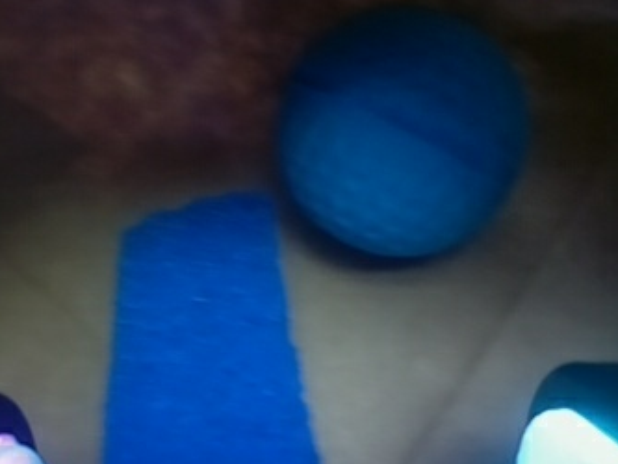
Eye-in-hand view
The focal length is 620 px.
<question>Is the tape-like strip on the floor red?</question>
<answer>No, the strip is blue.</answer>
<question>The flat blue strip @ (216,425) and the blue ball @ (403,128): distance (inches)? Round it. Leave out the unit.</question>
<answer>2</answer>
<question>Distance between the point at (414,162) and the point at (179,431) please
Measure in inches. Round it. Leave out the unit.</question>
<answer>2</answer>
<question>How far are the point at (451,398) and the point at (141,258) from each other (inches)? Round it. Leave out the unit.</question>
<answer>2</answer>
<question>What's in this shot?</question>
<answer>A blue ball and a strip of blue tape-like material sit on a pale surface, with a dark reddish-brown area behind them and the gripper's tips at the bottom corners.</answer>
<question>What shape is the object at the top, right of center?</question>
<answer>It's round, like a ball.</answer>
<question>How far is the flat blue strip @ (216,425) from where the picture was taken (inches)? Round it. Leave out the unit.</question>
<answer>3</answer>
